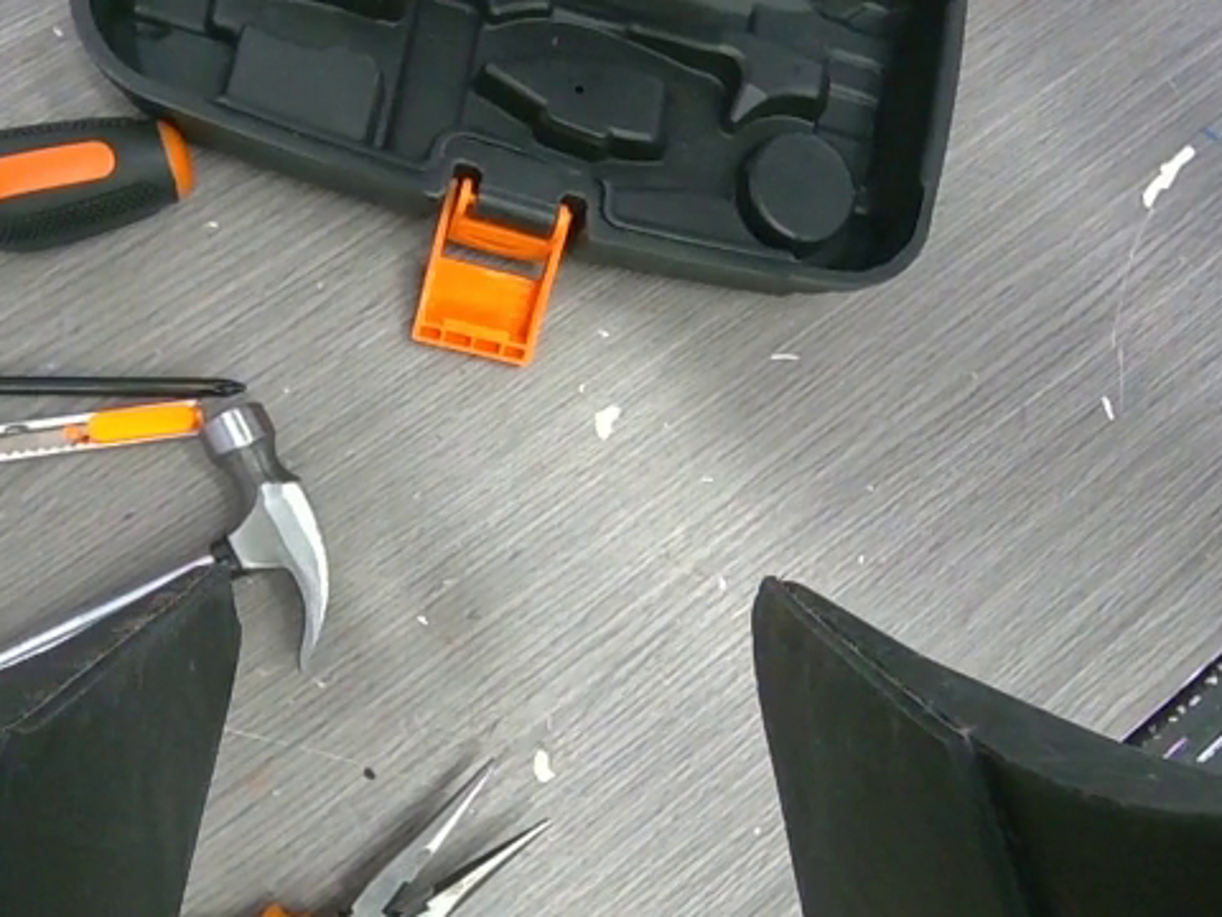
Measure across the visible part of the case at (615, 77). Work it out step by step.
True span ~ 24.9 cm
Edge pixels: (110, 77), (955, 77)
Span in pixels = 955 - 110 = 845 px
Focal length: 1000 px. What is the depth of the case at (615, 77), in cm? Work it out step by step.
Depth = focal length * true span / span in pixels = 1000 * 24.9 / 845 = 29.5 cm
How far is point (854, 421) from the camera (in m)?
0.329
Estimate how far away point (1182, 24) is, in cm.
36.9
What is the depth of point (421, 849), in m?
0.277
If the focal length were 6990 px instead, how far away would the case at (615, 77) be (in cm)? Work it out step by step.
Depth = focal length * true span / span in pixels = 6990 * 24.9 / 845 = 206.0 cm
